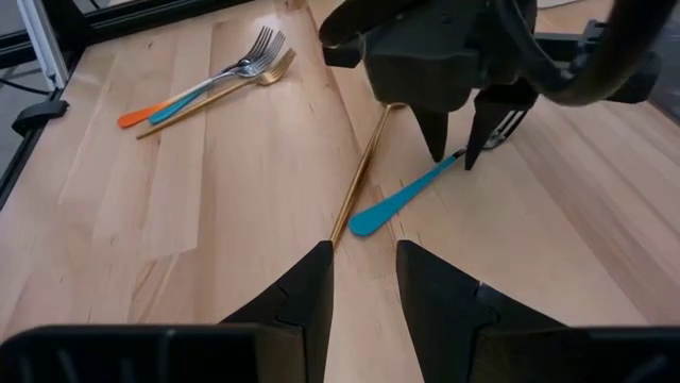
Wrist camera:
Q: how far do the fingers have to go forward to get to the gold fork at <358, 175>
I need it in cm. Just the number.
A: 15.9
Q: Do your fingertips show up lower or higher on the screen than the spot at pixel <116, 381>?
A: Higher
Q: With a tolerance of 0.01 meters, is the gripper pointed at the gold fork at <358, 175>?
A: Nope
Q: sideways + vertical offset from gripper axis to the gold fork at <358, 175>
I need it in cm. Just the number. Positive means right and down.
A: [0.6, 2.5]
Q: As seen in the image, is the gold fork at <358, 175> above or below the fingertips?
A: Above
